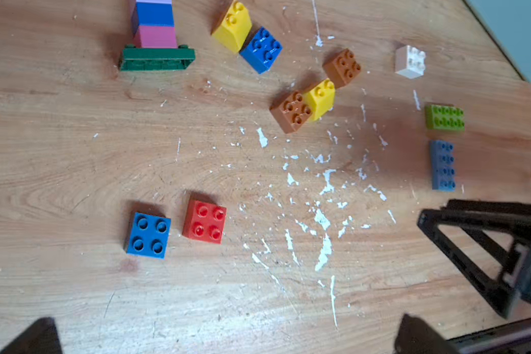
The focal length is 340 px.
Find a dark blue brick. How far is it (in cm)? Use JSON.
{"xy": [150, 228], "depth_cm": 28.6}
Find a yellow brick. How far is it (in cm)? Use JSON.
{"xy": [231, 32], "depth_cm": 33.5}
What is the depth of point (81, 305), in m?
0.276
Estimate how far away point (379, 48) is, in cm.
45.3
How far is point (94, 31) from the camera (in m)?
0.307
